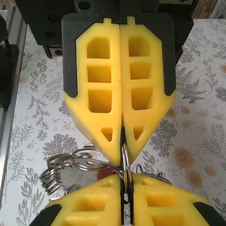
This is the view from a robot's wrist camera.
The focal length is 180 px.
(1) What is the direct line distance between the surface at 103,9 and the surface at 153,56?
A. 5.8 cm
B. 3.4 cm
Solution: B.
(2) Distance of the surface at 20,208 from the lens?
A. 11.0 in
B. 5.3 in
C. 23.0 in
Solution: A.
